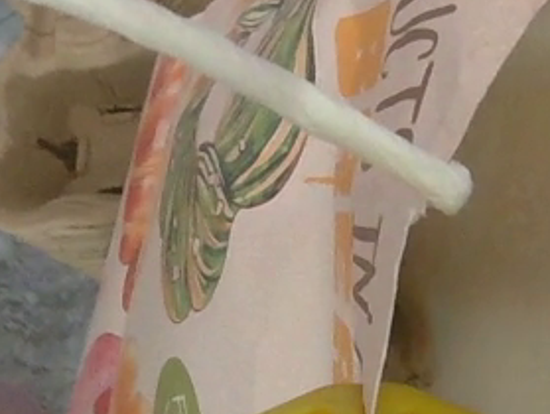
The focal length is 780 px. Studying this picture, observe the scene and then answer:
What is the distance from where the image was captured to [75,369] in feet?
1.508

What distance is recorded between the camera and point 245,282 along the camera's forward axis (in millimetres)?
147

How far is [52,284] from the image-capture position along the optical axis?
0.487 meters

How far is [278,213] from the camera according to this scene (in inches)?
5.55

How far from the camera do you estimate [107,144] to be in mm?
375

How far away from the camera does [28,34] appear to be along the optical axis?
375 millimetres

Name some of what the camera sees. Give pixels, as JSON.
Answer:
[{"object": "printed paper bag", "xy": [280, 176]}]

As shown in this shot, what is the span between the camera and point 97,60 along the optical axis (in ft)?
1.194

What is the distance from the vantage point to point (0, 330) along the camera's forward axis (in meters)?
0.486
